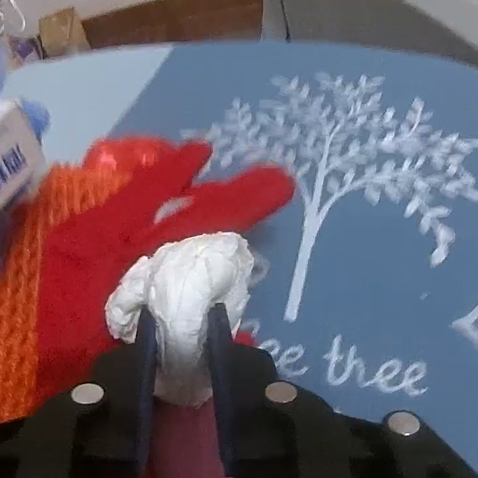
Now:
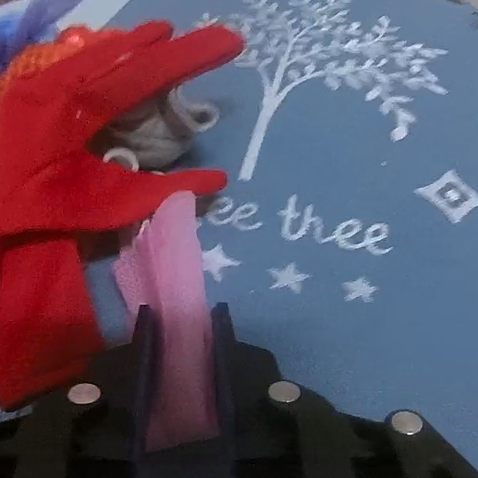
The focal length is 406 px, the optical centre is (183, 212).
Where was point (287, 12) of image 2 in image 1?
[320, 98]
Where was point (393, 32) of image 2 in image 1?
[427, 119]
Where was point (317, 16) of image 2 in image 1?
[351, 104]
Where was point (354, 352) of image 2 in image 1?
out of view
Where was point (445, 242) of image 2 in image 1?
out of view
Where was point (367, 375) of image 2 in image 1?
out of view
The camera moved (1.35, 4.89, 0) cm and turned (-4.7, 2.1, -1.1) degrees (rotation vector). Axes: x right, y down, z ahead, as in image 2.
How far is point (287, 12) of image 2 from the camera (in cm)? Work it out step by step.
Same point in image 1: (320, 98)
Lens distortion: too large to triangulate
Depth ~ 28.5 cm
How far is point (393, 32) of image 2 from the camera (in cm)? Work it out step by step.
Same point in image 1: (427, 119)
Lens distortion: too large to triangulate
Depth ~ 24.7 cm
